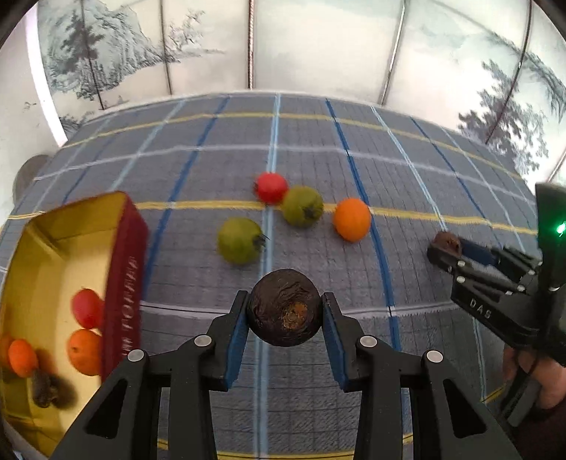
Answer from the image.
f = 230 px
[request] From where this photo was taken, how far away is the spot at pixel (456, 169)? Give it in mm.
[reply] 310 millimetres.
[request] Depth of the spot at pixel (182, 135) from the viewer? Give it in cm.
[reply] 31 centimetres.
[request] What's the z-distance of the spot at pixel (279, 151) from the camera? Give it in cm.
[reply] 28 centimetres.
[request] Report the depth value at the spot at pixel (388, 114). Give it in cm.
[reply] 42 centimetres.
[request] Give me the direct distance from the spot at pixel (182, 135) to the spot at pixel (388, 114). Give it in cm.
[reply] 41 centimetres.
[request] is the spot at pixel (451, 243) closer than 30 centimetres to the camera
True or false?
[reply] True.
